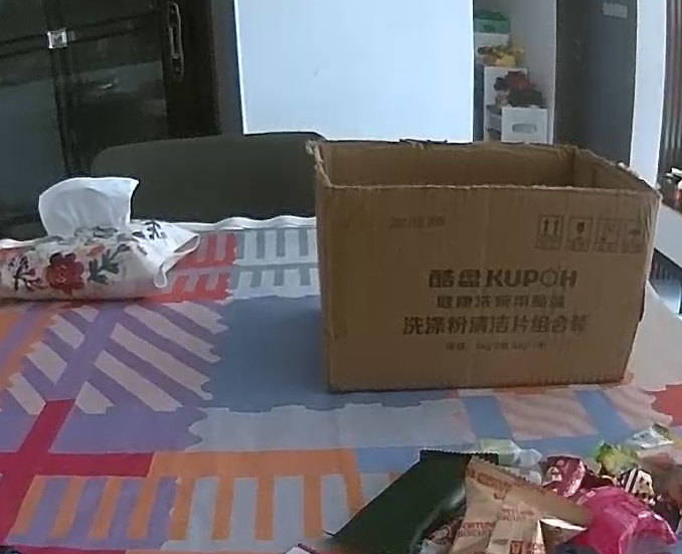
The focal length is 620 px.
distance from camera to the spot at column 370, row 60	1.501 m
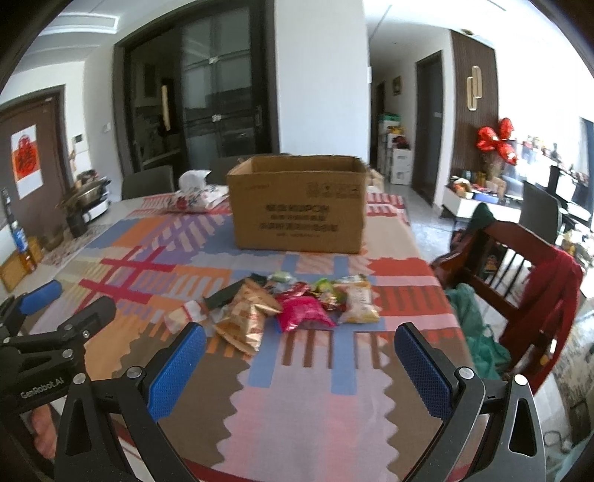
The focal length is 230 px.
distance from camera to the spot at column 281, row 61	1.073 m
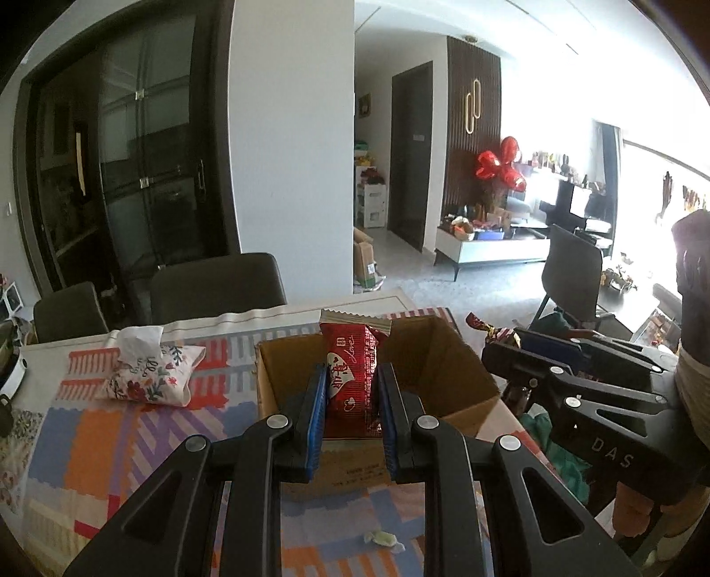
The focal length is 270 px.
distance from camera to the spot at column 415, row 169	2.728 m
